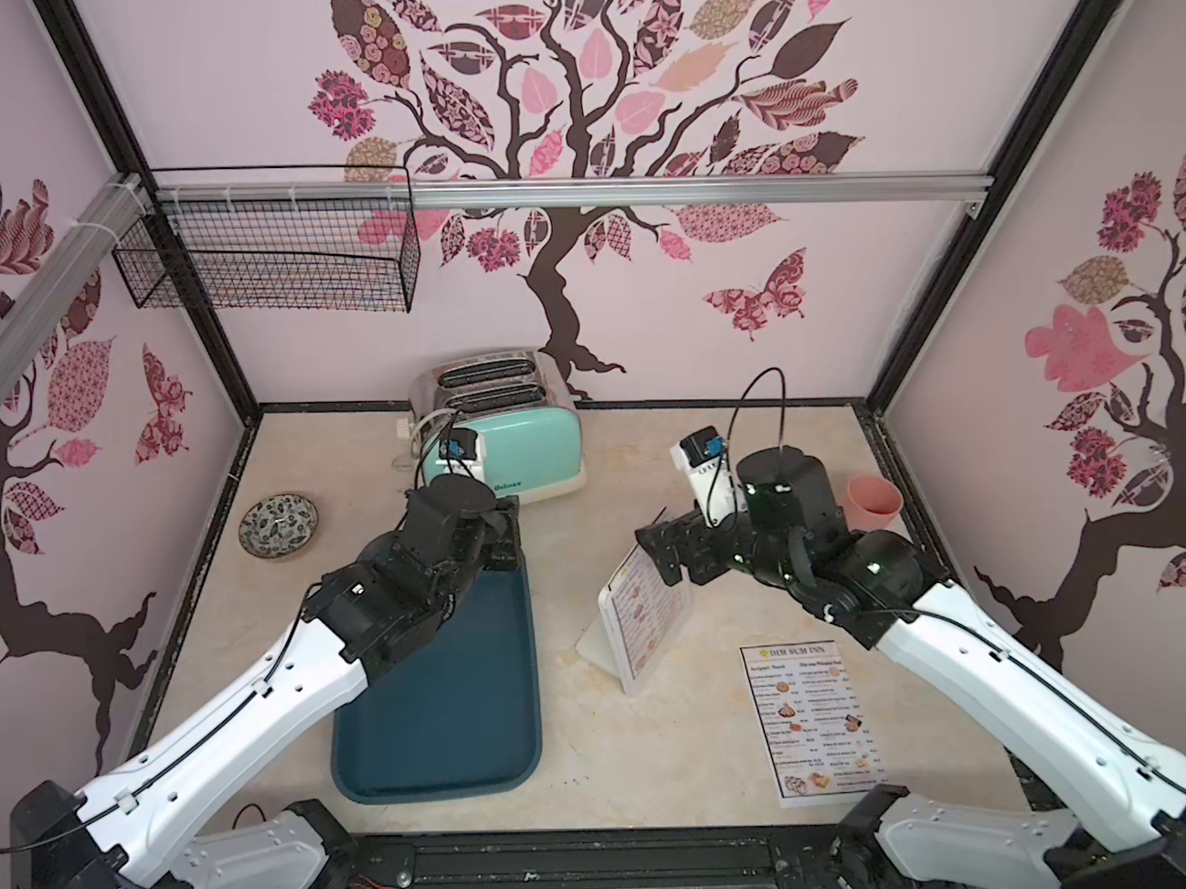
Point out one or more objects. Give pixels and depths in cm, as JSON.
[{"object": "old menu sheet", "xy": [820, 751], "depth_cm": 84.6}, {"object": "aluminium rail back horizontal", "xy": [383, 195], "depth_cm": 92.4}, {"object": "black wire basket", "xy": [240, 233], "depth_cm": 95.6}]
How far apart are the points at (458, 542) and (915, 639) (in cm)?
34.7
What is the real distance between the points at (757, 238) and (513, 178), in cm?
38.8
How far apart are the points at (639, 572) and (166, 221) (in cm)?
81.9
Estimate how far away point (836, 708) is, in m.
0.881
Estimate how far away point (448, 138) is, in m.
0.906
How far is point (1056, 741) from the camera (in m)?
0.426
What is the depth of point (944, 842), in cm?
57.4
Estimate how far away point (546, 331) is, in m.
1.176
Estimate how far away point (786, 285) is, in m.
1.116
